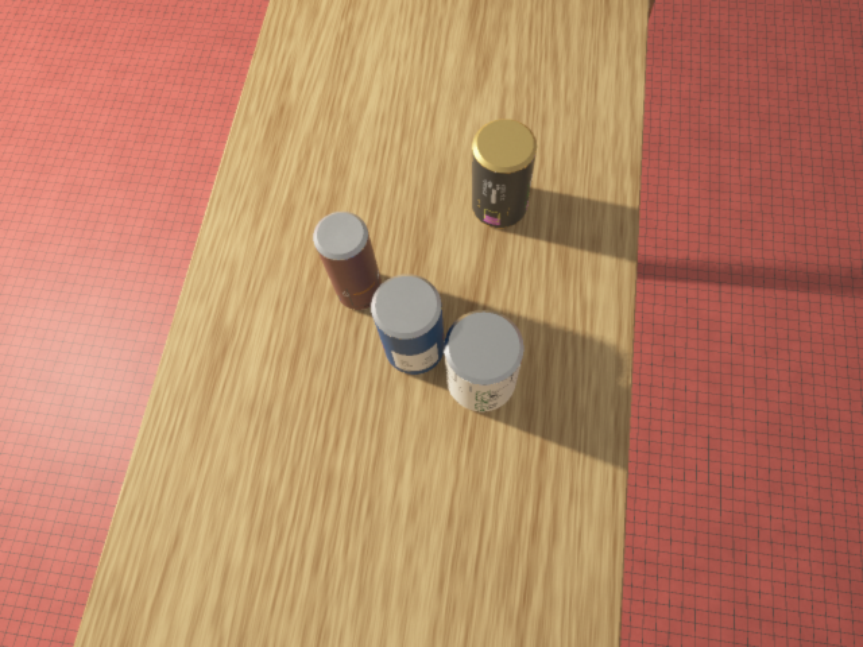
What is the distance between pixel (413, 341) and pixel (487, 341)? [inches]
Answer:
about 2.7 inches
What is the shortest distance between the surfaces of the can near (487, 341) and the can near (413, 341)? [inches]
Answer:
about 0.4 inches
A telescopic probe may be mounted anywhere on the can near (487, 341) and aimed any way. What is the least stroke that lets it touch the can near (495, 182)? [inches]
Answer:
about 5.7 inches
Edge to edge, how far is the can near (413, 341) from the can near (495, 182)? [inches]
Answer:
about 5.4 inches
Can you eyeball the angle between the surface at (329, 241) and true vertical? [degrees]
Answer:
about 90 degrees
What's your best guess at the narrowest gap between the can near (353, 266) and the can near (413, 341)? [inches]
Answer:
about 1.4 inches
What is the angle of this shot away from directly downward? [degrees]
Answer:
about 21 degrees
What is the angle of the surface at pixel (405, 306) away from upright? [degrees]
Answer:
about 90 degrees
